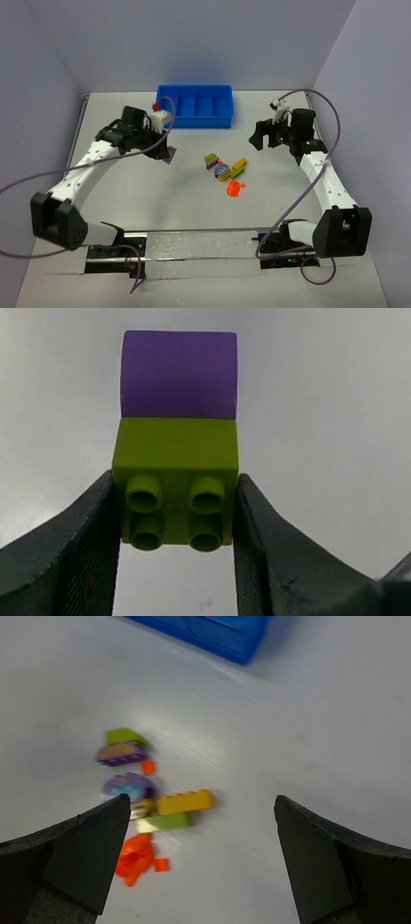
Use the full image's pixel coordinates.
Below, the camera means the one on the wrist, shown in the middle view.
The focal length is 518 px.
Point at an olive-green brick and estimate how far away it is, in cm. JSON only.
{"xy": [177, 482], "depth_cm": 12.8}
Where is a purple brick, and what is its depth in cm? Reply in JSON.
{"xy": [180, 376], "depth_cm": 13.9}
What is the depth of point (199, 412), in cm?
14.0
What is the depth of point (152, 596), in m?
0.33
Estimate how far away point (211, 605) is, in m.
0.34
